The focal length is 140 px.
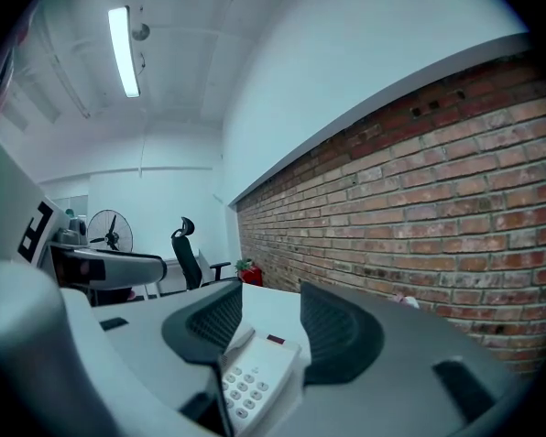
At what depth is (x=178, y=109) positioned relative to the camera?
1.693 metres

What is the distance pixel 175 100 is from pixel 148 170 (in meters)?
1.224

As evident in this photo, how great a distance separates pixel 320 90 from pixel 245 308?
0.957 metres

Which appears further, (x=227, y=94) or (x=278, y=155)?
(x=227, y=94)

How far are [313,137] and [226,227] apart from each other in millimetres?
1902

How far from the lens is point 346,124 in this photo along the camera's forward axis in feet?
1.514

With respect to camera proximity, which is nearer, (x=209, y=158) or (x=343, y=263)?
(x=343, y=263)

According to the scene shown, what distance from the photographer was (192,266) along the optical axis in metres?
1.097

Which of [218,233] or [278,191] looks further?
[218,233]

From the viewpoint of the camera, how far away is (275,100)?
0.746 meters

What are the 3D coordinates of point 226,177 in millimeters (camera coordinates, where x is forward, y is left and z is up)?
(2040, 723, 643)

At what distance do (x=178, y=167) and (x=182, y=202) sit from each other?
1.960ft

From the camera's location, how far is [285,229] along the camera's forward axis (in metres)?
1.039

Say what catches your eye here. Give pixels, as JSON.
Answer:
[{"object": "telephone", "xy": [252, 375]}]

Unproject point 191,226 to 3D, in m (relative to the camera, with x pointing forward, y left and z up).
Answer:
(1.159, 0.743, -0.079)

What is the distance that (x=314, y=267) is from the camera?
795 millimetres

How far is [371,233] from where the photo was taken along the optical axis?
499 millimetres

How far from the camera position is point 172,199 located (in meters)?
1.847
